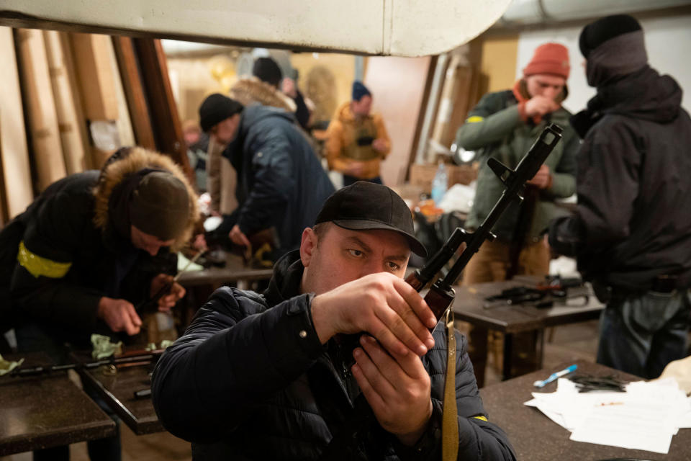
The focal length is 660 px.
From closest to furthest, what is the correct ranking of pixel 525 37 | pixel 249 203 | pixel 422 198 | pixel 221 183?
pixel 249 203 → pixel 221 183 → pixel 422 198 → pixel 525 37

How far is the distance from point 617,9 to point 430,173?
264cm

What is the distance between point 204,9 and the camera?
3.56 ft

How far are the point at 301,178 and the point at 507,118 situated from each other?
134cm

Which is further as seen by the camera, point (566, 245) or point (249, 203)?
point (249, 203)

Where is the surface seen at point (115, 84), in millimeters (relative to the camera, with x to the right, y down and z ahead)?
(-1799, -1140, 5129)

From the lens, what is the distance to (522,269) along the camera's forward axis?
4.23 meters

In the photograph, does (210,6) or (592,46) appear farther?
(592,46)

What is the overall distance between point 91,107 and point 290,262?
3.83m

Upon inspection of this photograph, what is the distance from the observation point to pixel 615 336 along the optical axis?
9.72ft

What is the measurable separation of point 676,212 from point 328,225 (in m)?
2.03

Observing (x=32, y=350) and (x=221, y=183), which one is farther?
(x=221, y=183)

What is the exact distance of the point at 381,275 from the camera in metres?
1.11

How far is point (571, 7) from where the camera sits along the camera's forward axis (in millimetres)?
6766

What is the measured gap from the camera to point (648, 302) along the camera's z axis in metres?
2.90

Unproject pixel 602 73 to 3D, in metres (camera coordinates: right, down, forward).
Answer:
(1.17, -0.71, 2.98)

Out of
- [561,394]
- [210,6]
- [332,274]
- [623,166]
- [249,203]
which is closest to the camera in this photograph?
[210,6]

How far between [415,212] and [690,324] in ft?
10.1

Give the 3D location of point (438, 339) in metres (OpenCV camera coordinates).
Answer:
(0.23, 0.27, 1.61)

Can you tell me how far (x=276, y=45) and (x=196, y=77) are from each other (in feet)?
36.5

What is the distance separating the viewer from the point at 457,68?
8.90 metres

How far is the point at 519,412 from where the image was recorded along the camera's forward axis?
2021 millimetres

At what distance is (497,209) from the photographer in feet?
3.69
